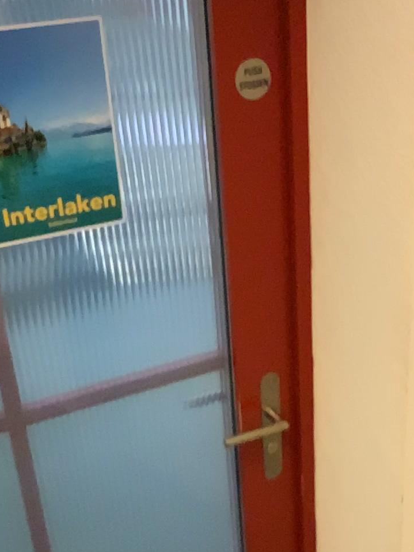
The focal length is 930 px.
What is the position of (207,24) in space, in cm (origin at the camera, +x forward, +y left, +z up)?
(138, 0, 36)

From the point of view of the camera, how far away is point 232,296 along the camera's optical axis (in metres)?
1.55

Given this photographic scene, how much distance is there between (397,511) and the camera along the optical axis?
1.49 metres

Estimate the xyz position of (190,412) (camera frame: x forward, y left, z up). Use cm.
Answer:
(167, 3, -25)

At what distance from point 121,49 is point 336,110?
12.6 inches

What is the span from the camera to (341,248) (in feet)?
4.70

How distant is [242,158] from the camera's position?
1466 mm

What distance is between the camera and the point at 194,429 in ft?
5.51

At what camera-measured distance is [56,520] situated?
1.64 meters

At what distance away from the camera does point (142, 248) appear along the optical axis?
2.82 meters

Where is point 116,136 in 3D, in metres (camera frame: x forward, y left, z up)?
(1.40, 0.13, 0.20)

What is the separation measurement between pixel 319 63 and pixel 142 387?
0.62 meters

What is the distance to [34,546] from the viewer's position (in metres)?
1.66

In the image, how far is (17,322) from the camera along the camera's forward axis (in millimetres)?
2787
